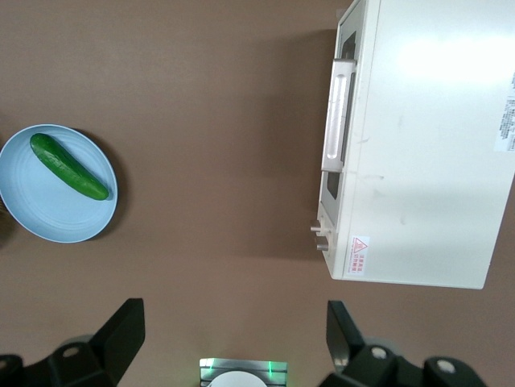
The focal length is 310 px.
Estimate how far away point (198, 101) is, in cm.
55.4
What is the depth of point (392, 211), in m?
0.383
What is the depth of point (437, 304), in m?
0.644
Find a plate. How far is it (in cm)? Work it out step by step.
Position in the image: (56, 213)
Opposite edges: (58, 125), (58, 241)
Span in pixels = 241 - 125 = 116 px
Physical span ≈ 22.5 cm
Depth = focal length × physical span / span in pixels = 310 × 22.5 / 116 = 60.1 cm
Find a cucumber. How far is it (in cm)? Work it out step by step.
Position in the image: (49, 151)
Opposite edges: (59, 177), (75, 160)
Span in pixels = √((75 - 59)² + (177 - 160)²) = 23 px
Physical span ≈ 4.2 cm
Depth = focal length × physical span / span in pixels = 310 × 4.2 / 23 = 56.6 cm
